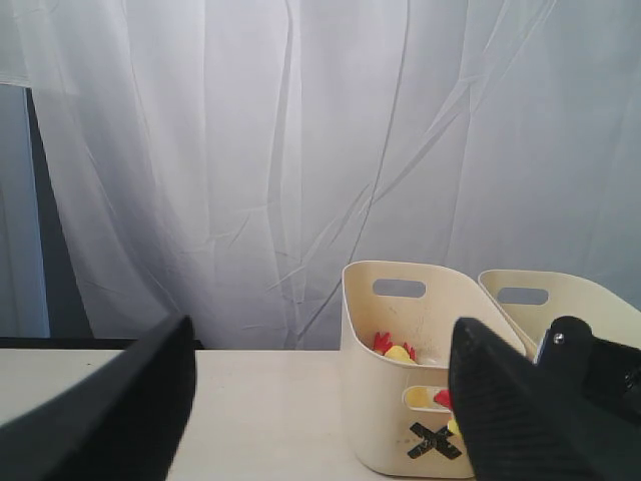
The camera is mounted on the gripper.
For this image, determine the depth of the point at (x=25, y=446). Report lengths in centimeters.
6.6 cm.
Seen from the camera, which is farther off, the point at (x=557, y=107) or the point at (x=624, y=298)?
The point at (x=624, y=298).
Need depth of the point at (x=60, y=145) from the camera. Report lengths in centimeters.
81.5 cm.
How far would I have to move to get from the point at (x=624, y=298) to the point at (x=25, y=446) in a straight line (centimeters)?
103.0 cm.
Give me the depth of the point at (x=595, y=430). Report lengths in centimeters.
7.2 cm.
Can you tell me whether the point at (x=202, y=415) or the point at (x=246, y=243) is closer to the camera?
The point at (x=202, y=415).
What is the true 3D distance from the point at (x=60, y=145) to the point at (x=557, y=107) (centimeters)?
79.3 cm.
